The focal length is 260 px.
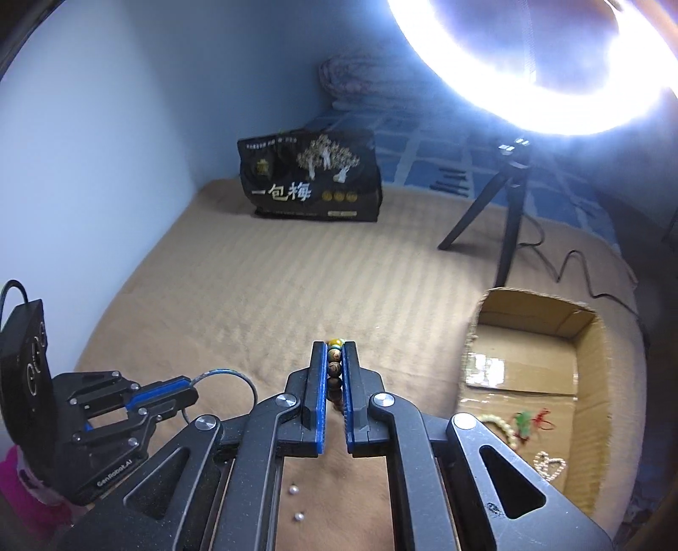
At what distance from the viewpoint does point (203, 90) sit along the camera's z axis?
0.465 meters

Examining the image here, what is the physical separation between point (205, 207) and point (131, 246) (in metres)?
0.197

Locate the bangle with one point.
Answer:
(237, 377)

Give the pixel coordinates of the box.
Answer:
[593, 424]

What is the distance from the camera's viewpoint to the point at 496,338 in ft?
0.816

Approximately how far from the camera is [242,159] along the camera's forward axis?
39.3 cm

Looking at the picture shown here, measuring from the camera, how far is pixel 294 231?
1.411 ft

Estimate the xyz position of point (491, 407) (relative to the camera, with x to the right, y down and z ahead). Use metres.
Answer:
(0.159, 0.127, 0.206)

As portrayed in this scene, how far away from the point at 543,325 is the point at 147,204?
733 mm

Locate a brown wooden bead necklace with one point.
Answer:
(334, 369)

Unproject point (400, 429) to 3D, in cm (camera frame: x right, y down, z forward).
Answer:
(1.9, 4.2, 6.3)

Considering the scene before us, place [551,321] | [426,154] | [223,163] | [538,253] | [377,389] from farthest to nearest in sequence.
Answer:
[223,163], [426,154], [538,253], [551,321], [377,389]

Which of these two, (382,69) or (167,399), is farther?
(382,69)

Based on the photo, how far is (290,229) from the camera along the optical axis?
17.08 inches

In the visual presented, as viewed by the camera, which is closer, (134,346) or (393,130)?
(134,346)

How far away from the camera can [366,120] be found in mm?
778

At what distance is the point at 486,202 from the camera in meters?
0.263

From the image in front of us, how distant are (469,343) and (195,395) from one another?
227mm

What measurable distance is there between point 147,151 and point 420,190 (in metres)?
0.580

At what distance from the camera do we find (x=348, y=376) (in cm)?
9.5
